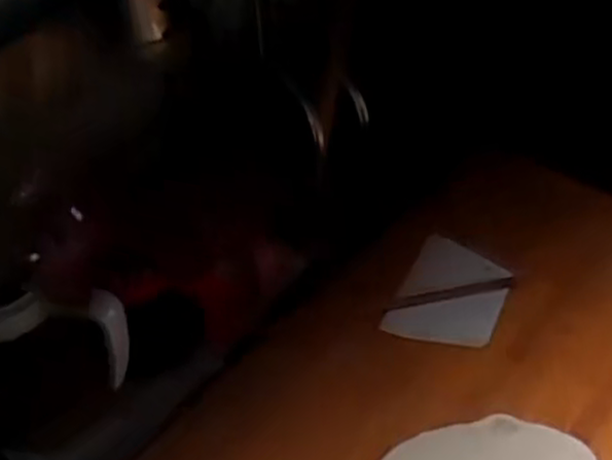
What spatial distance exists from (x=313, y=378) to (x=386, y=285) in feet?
0.372

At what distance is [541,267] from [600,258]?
5.6cm

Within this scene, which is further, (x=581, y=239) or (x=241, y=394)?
(x=581, y=239)

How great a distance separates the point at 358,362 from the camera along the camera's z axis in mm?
656

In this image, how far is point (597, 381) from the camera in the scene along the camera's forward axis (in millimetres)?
635

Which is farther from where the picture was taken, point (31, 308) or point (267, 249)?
point (267, 249)

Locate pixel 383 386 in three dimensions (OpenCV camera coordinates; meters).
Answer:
(0.064, 0.130, 0.643)

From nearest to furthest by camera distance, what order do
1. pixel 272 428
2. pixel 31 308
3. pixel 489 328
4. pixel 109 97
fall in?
1. pixel 31 308
2. pixel 109 97
3. pixel 272 428
4. pixel 489 328

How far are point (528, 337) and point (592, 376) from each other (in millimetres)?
59

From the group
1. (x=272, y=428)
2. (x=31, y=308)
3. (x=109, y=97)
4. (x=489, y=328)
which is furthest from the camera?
(x=489, y=328)

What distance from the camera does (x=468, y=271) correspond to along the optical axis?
71.9 cm

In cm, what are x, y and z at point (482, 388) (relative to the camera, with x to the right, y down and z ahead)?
(14.7, 13.2, 64.4)

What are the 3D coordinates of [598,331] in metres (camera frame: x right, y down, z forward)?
(0.249, 0.087, 0.665)

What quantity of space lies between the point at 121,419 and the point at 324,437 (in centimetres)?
15.9

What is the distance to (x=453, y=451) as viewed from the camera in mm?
571

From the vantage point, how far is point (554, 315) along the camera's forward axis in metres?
0.676

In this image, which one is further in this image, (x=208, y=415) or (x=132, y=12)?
(x=208, y=415)

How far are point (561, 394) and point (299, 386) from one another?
0.212 m

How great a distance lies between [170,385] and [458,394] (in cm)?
23.7

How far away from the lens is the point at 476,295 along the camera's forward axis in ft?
2.297

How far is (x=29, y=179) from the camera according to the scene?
1.971ft

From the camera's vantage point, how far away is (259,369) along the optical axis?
2.094ft

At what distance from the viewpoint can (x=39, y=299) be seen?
0.475 m
